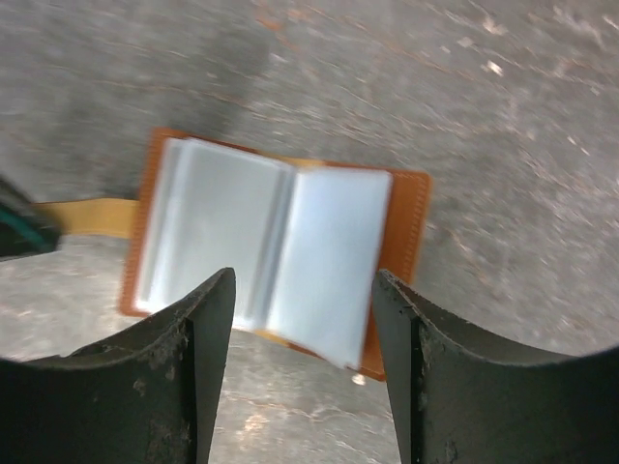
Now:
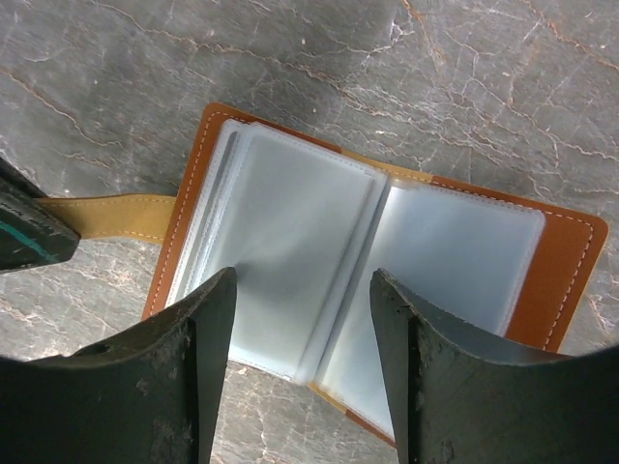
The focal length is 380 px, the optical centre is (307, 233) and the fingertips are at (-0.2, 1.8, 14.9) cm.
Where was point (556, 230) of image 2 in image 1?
[400, 186]
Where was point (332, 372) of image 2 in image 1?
[274, 318]
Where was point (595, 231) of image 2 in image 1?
[425, 182]
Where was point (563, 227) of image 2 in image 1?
[404, 183]
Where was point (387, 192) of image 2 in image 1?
[294, 178]
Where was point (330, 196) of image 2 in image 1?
[253, 187]
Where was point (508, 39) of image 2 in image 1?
[358, 55]
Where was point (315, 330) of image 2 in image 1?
[256, 289]
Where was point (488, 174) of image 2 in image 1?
[361, 152]
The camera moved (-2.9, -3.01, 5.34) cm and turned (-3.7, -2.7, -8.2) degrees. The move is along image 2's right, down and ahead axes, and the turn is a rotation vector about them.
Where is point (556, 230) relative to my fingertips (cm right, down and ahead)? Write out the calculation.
In image 1: (400, 186)
Lens distortion: small
Without the rotation = (400, 186) rotated by (3.7, 2.7, 8.2) degrees = (428, 176)
Shift in x = 428 - 556 = -128 px
Pixels from centre = 428 - 307 = 121 px
Depth = (focal length * move right - pixels from centre * move ahead) / shift = (380 * (-2.9) - 121 * 5.34) / (-128) = (-1102 - 646.14) / (-128) = -1748.14 / (-128) = 13.7 cm
Right of the camera = (x - centre x) * depth / focal length = (556 - 307) * 13.7 / 380 = 9.0 cm
Down from the camera = (y - centre y) * depth / focal length = (230 - 233) * 13.7 / 380 = -0.1 cm
From the fingertips = (right, down, depth) - fingertips = (9.0, -0.1, 13.7) - (-0.2, 1.8, 14.9) = (9.2, -1.9, -1.2) cm
Between the fingers? no
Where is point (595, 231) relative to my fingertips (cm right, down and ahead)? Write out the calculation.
In image 1: (425, 182)
Lens distortion: small
Without the rotation = (425, 182) rotated by (3.7, 2.7, 8.2) degrees = (454, 175)
Shift in x = 454 - 595 = -141 px
Pixels from centre = 454 - 307 = 147 px
Depth = (focal length * move right - pixels from centre * move ahead) / shift = (380 * (-2.9) - 147 * 5.34) / (-141) = (-1102 - 784.98) / (-141) = -1886.98 / (-141) = 13.4 cm
Right of the camera = (x - centre x) * depth / focal length = (595 - 307) * 13.4 / 380 = 10.2 cm
Down from the camera = (y - centre y) * depth / focal length = (231 - 233) * 13.4 / 380 = -0.1 cm
From the fingertips = (right, down, depth) - fingertips = (10.2, -0.1, 13.4) - (-0.2, 1.8, 14.9) = (10.4, -1.9, -1.5) cm
Between the fingers? no
